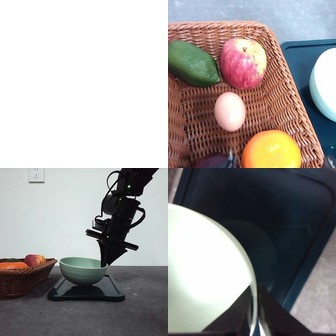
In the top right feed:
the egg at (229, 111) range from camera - 30.4cm
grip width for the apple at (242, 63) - 6.9cm
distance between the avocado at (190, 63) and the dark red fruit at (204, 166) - 14.7cm
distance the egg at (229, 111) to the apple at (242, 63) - 7.0cm
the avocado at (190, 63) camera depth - 31.0cm
